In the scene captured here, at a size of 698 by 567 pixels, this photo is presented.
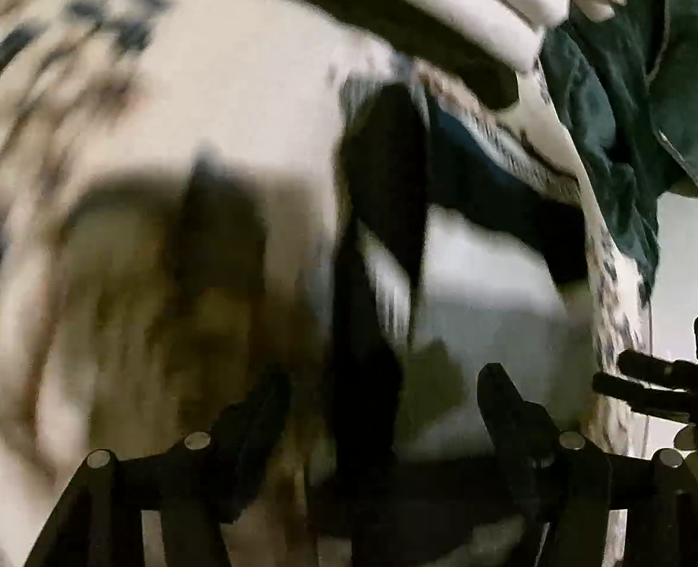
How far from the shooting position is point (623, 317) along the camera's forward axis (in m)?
0.41

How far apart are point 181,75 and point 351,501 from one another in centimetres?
20.8

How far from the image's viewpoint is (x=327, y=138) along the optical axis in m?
0.17

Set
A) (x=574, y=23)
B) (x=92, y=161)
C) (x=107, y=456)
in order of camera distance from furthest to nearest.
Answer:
(x=574, y=23)
(x=92, y=161)
(x=107, y=456)

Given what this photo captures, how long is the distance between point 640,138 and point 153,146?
61.6 centimetres

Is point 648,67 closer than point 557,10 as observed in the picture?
No

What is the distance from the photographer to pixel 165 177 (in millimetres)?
126

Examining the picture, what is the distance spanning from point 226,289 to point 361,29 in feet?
0.60

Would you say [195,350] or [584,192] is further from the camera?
[584,192]

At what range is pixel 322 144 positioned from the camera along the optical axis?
171 mm

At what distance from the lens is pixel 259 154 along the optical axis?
0.498 ft

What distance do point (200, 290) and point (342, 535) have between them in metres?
0.13

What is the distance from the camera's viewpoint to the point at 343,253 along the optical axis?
165 millimetres

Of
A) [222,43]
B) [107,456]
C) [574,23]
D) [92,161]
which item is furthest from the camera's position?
[574,23]

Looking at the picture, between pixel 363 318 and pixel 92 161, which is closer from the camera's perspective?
pixel 92 161

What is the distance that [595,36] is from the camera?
0.32 meters

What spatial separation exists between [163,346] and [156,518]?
68mm

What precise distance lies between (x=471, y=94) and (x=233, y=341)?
0.815 feet

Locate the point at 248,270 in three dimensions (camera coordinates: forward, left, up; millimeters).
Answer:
(144, 41, 5)

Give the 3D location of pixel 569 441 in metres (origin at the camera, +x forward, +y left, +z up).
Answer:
(0.067, -0.050, -0.038)

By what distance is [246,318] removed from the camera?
0.462ft

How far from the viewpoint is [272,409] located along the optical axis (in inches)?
3.68

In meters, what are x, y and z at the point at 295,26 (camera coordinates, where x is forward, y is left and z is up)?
(0.167, 0.034, 0.145)
